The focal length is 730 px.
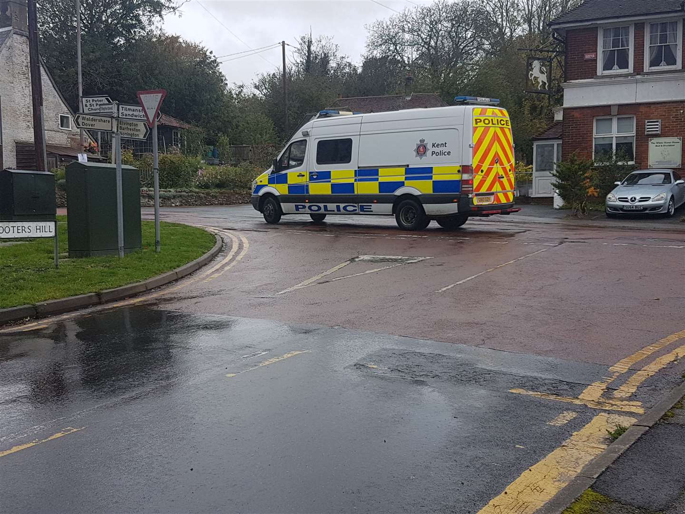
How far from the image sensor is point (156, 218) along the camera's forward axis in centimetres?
1361

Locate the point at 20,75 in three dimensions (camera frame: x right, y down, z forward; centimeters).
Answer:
(-1848, -1041, 4178)

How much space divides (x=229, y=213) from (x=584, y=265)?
16701mm

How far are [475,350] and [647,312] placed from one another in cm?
274

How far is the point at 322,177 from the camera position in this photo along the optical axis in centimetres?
1967

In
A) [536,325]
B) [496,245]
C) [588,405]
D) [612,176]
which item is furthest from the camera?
[612,176]

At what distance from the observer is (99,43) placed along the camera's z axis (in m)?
51.8

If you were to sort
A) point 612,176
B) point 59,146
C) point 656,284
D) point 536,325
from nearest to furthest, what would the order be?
point 536,325
point 656,284
point 612,176
point 59,146

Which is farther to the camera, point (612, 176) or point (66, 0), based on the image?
point (66, 0)

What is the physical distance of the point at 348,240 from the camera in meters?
16.4

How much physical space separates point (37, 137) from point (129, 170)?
8204 mm

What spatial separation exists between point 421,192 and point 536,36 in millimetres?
38091

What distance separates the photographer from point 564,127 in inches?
1142

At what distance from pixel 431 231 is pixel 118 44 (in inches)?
1689

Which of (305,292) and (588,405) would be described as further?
(305,292)

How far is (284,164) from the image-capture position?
20547mm

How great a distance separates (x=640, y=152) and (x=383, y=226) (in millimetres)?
13010

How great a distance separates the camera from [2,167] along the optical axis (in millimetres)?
35281

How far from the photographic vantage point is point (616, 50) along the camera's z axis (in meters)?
27.8

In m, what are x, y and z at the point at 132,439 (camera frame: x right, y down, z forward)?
(-1.33, 1.16, 4.62)

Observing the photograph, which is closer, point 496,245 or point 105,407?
point 105,407

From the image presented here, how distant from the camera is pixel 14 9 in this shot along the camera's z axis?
132 ft

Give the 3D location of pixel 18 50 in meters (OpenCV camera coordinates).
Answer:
(-18.55, -11.84, 41.75)
